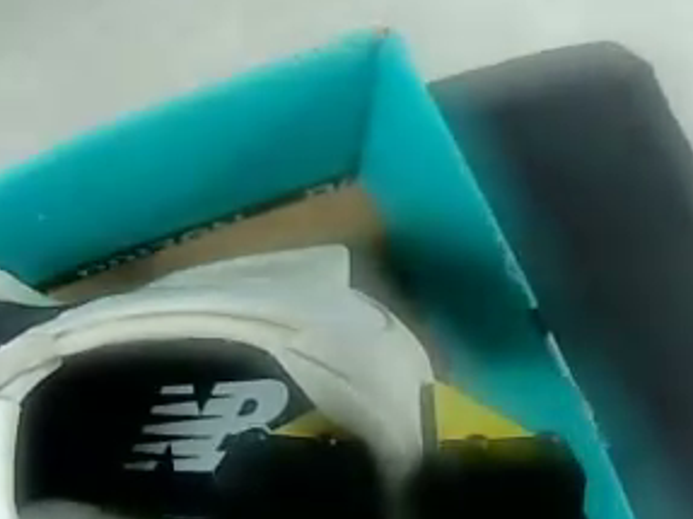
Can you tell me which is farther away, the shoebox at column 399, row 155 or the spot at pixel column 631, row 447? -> The spot at pixel column 631, row 447.
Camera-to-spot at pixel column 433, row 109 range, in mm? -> 177 millimetres.
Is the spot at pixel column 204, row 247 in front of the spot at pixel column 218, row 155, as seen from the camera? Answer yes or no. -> No.
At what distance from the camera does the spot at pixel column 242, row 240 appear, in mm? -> 314 millimetres.
